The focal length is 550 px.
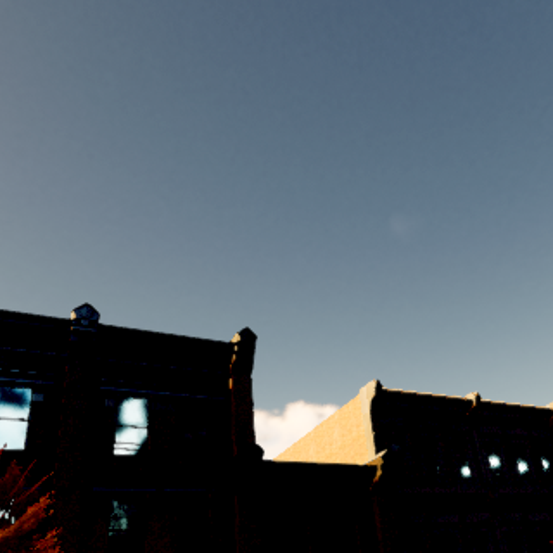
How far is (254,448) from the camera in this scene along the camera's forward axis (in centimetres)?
1635

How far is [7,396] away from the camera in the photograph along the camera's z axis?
1563 cm

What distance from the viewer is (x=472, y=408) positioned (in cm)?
2218

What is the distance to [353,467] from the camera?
17.6 meters

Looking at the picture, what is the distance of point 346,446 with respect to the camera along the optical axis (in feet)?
70.5

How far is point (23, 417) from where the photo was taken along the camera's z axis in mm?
15451

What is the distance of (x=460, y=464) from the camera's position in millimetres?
20905
